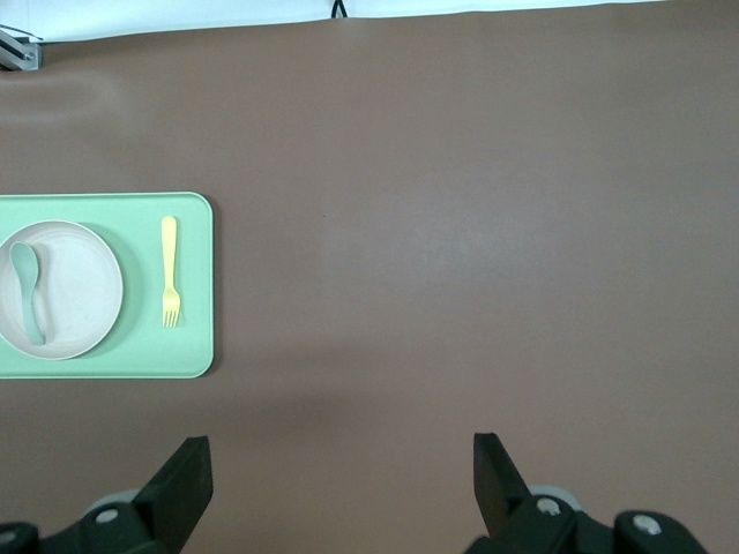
How long would a straight line from the tray @ <139, 365> to the fork @ <170, 270> be? Answer: 14.4 cm
What is the depth value of the plate @ <80, 290>? Answer: 64.3 cm
how far between the plate @ <80, 290> and the surface at <144, 480> Answer: 29.1 cm
what is distance of the fork @ <170, 270> to the camera Answer: 64.1 cm
How far is the surface at <455, 107> from me, looking through this camera? Answer: 63.3 cm
